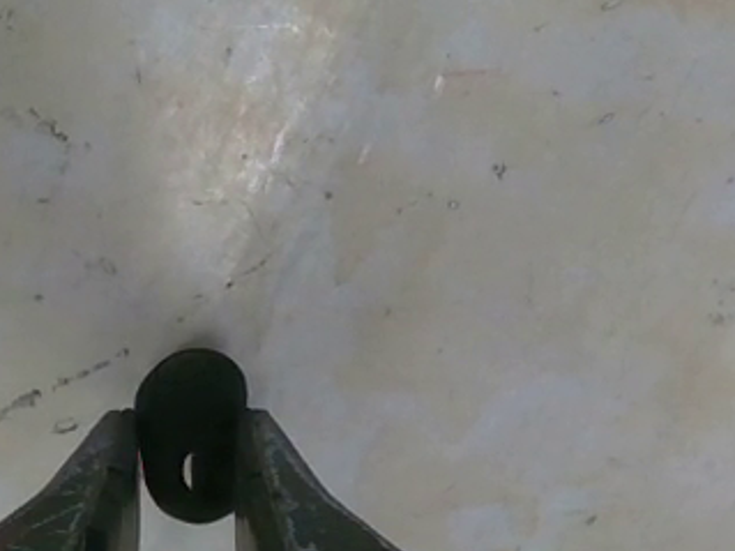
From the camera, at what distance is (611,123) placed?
0.537 feet

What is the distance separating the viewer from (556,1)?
0.154m

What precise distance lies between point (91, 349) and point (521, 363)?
0.073 meters

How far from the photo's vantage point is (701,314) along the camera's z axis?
0.600ft

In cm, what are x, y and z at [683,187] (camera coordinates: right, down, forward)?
(5.1, -1.4, 17.2)

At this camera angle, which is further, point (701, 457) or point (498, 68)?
point (701, 457)

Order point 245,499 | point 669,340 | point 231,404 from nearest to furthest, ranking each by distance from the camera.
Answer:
point 245,499, point 231,404, point 669,340

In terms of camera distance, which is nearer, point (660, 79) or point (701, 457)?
point (660, 79)

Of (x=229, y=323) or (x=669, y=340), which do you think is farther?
(x=669, y=340)

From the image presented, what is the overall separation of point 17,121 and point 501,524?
0.111 meters

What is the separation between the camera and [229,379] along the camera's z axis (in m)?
0.153

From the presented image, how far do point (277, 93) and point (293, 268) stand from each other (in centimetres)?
2.7

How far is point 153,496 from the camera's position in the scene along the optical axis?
0.496ft

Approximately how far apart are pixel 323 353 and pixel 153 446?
0.031 meters

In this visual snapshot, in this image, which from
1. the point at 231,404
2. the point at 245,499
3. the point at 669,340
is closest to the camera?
the point at 245,499

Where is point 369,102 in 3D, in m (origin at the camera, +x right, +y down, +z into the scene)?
(0.000, -0.025, 0.149)

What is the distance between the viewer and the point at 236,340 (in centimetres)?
15.5

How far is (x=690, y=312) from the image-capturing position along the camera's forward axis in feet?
0.596

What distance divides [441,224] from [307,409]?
0.037 metres

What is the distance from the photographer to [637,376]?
7.20 inches

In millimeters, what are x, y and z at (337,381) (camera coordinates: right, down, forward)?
(-5, 17, 164)

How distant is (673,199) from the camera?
6.79 inches
